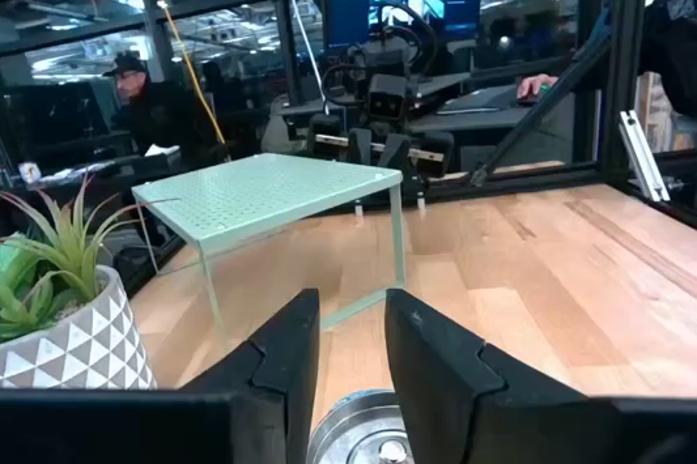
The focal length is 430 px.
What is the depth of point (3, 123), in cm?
293.6
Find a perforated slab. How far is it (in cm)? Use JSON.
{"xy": [250, 195], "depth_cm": 44.8}
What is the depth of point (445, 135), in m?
0.544
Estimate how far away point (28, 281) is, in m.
0.285
